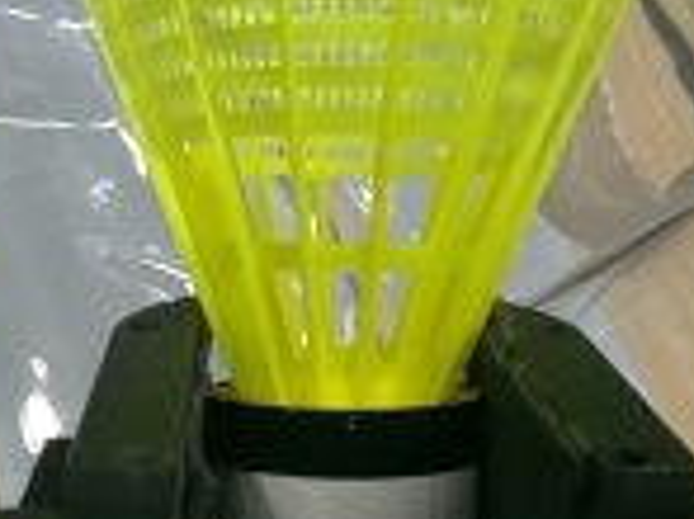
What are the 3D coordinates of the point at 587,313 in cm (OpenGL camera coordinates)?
(8.1, -1.9, -35.7)

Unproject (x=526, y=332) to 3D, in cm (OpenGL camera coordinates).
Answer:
(1.7, -0.7, -9.8)

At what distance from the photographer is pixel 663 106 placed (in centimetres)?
42.1

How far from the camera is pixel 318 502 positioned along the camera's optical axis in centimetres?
8.7

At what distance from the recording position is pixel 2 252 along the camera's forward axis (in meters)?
0.297

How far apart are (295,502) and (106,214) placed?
0.237m

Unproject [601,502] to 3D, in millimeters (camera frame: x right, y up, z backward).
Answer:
(18, -17, -73)

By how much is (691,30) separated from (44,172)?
221 millimetres

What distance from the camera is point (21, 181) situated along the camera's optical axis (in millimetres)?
305

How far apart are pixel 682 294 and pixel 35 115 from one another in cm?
23.3

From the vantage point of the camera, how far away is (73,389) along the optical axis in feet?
0.950

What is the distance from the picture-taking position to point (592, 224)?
0.177 metres

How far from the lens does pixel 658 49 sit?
43.1 cm

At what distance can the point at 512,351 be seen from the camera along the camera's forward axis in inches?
3.68

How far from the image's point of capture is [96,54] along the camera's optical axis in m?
0.324
